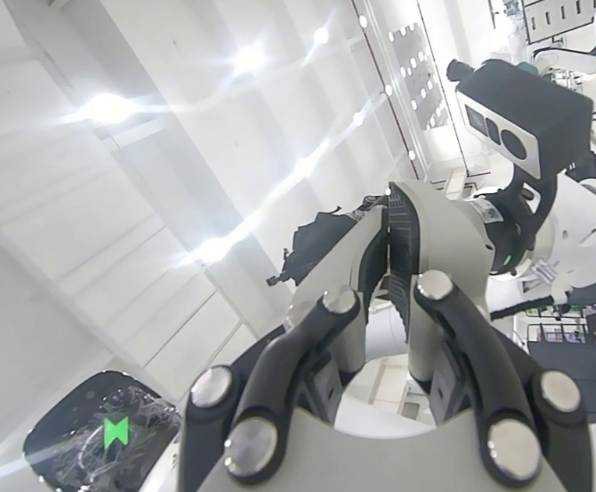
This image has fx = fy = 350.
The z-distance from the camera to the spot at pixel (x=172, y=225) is 17.7 feet.
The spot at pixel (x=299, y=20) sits 20.5 feet from the camera.
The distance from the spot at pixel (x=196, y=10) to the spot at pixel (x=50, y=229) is 11.5 feet.
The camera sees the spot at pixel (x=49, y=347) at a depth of 16.6 feet.
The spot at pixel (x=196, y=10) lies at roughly 17.3 feet from the camera.
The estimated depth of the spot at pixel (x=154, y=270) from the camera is 18.0 feet.
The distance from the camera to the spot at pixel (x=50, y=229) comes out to 16.2 feet.
